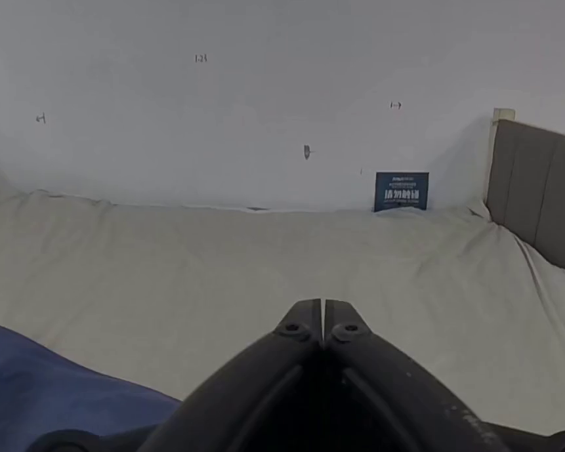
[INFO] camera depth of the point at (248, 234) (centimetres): 97
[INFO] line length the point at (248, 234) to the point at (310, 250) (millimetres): 179
